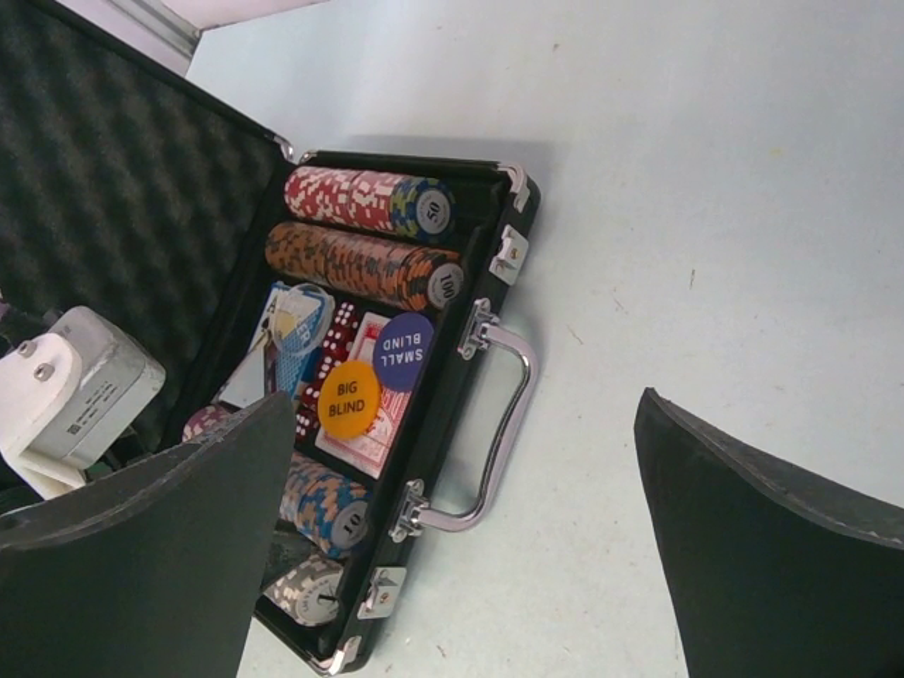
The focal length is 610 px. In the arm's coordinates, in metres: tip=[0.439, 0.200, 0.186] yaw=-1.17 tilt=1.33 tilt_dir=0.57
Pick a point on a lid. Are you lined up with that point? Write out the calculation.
Lid: pixel (65, 168)
Where the gripper would land, going straight down: (668, 491)
Gap right in the picture ≈ -0.302 m
Gap up in the picture ≈ 0.201 m
Picture right, in the arm's axes = (cos(yaw), sin(yaw)) = (cos(-1.17), sin(-1.17)) = (0.390, -0.921)
Picture up, in the arm's axes = (-sin(yaw), cos(yaw)) = (0.921, 0.390)
Move = gap right · picture right + gap up · picture up = -0.302 · (0.390, -0.921) + 0.201 · (0.921, 0.390) = (0.067, 0.357) m
Target = tip + move = (0.439, 0.200) + (0.067, 0.357) = (0.506, 0.557) m
Length of the move = √(0.067² + 0.357²) = 0.363 m
Lined up (within 0.02 m)? 0.363 ≥ 0.02, so no
